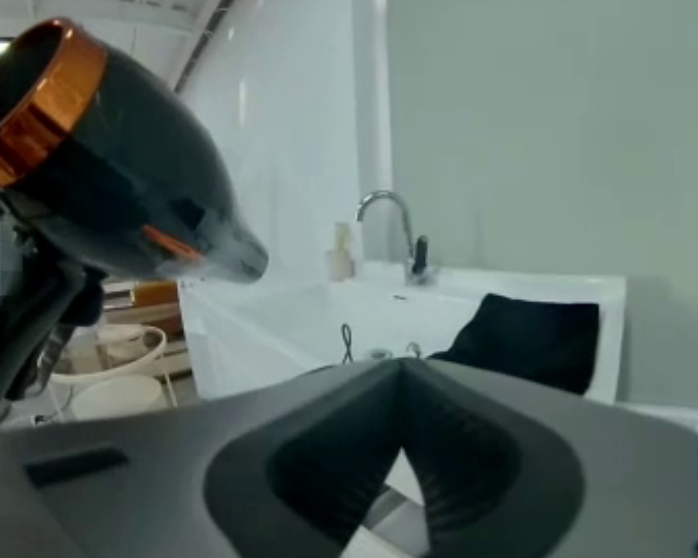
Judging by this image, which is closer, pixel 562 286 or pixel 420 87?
pixel 562 286

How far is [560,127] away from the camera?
0.616 meters

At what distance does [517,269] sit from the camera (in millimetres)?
802

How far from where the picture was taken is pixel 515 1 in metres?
0.586

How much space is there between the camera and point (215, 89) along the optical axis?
222.5cm

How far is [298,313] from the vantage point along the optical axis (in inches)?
37.74

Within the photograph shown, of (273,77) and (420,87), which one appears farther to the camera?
(273,77)

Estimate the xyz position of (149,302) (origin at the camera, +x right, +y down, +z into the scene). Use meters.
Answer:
(-1.450, 0.223, 2.181)

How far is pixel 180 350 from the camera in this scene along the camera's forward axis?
78.81 inches

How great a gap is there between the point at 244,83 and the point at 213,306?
1.635 metres

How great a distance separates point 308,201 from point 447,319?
0.814 meters

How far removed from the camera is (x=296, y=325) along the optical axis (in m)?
0.949

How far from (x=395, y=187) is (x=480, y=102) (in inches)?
16.98

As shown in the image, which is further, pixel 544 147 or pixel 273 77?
pixel 273 77

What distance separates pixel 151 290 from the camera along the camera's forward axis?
220.6 cm

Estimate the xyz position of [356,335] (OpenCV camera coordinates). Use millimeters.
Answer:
(20, 167, 937)

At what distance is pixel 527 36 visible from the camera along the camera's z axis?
59.8 centimetres

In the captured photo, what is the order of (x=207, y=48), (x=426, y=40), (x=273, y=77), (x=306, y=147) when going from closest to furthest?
(x=426, y=40), (x=306, y=147), (x=273, y=77), (x=207, y=48)

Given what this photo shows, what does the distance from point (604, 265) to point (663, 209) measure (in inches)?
7.80

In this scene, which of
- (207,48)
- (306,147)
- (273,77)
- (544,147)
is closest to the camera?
(544,147)

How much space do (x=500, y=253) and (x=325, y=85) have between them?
36.23 inches

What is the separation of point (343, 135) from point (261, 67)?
97.3cm

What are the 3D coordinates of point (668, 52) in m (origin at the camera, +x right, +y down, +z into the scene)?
(0.724, -0.474, 0.358)
